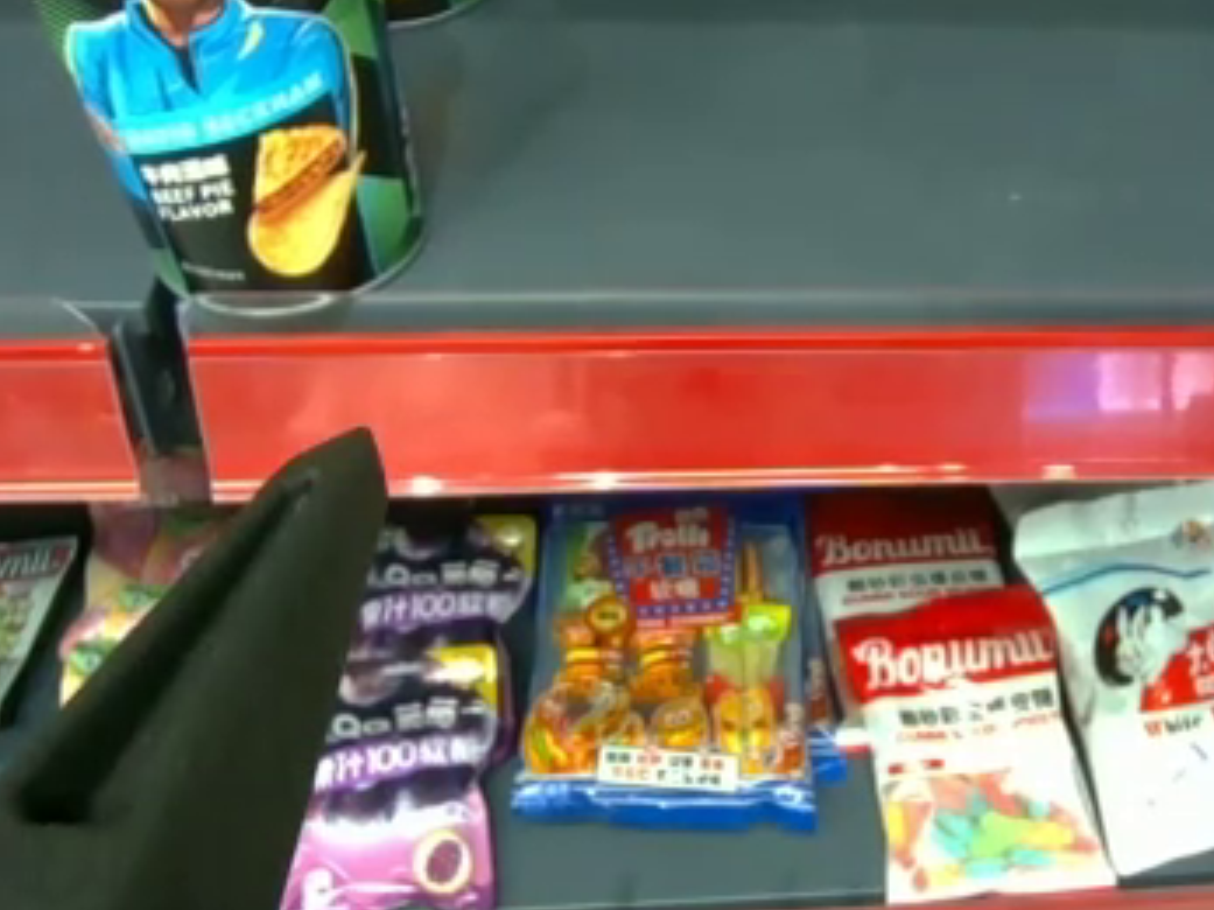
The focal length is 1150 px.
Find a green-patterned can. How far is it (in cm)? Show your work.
Pixel: (208, 12)
Opposite edges: (85, 104), (387, 45)
Span in the image = sqrt((387 - 85)**2 + (104 - 45)**2) = 308 px
Real span ~ 6.2 cm
Depth = focal length * real span / span in the image = 1150 * 6.2 / 308 = 23.1 cm
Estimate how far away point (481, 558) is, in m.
0.701
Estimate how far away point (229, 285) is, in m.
0.260
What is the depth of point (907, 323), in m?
0.278
